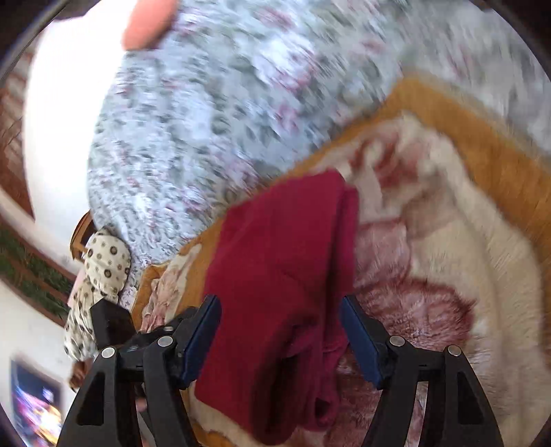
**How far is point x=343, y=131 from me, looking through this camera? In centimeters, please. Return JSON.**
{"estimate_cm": 31.6}

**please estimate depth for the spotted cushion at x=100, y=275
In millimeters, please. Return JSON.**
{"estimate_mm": 608}

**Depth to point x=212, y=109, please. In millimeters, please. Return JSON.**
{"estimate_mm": 364}

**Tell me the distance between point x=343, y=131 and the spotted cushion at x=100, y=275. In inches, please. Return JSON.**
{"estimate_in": 35.8}

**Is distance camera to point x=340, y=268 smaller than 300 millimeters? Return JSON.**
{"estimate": true}

